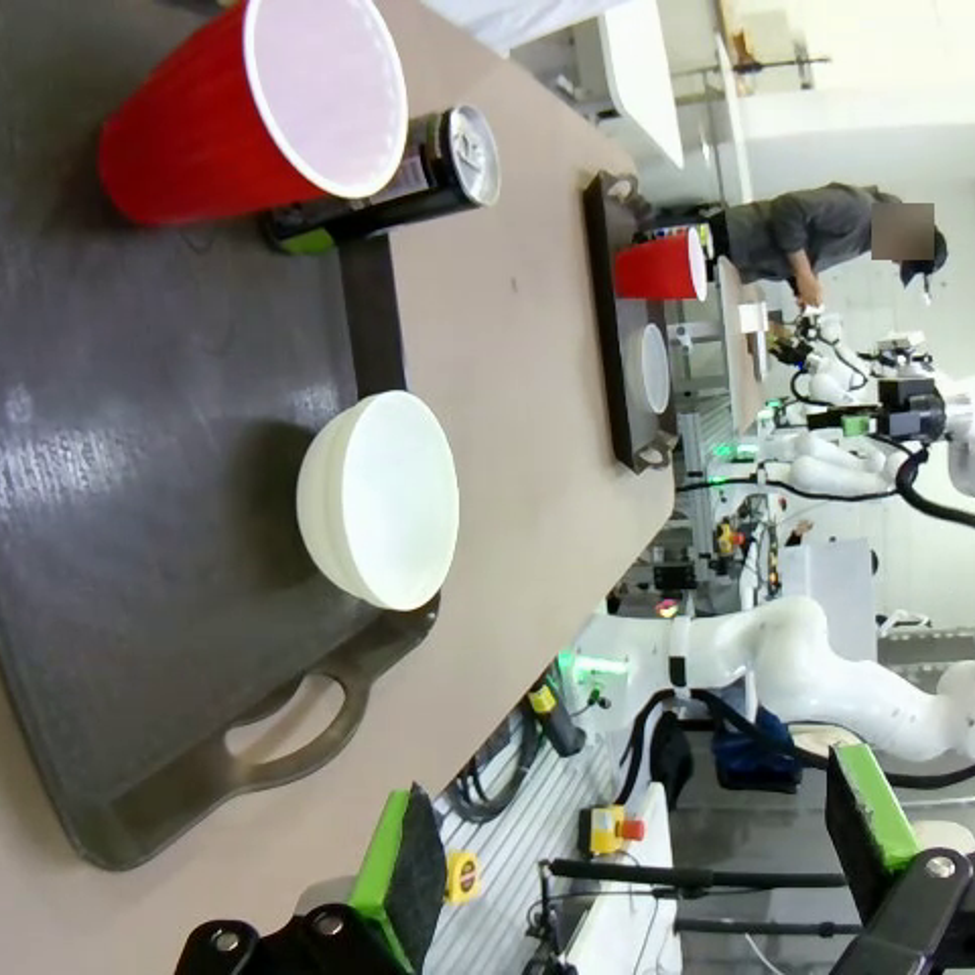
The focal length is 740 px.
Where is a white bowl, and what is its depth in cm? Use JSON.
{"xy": [380, 502], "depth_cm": 37.0}
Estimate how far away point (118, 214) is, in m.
0.255
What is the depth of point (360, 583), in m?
0.338
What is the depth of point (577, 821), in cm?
114.3
